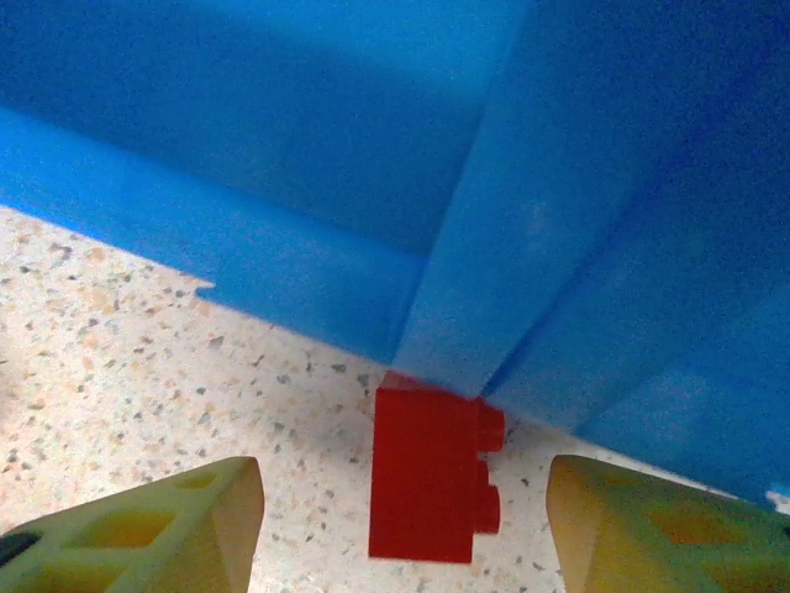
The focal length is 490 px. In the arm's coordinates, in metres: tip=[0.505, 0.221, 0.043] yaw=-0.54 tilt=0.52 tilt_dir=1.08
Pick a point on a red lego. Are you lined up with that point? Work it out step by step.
Red lego: pixel (426, 477)
Where the gripper would land: (404, 481)
Error right in the picture: about 0.004 m
Error up in the picture: about 0.003 m
Picture right, in the arm's axes = (cos(yaw), sin(yaw)) = (cos(-0.54), sin(-0.54)) = (0.858, -0.514)
Picture up, in the arm's axes = (-sin(yaw), cos(yaw)) = (0.514, 0.858)
Move = error right * picture right + error up * picture up = 0.004 * (0.858, -0.514) + 0.003 * (0.514, 0.858) = (0.005, 0.001) m
Target = tip + move = (0.505, 0.221) + (0.005, 0.001) = (0.510, 0.222) m
Length of the move = sqrt(0.005^2 + 0.001^2) = 0.005 m
Lined up (within 0.02 m)? 0.005 < 0.02, so yes
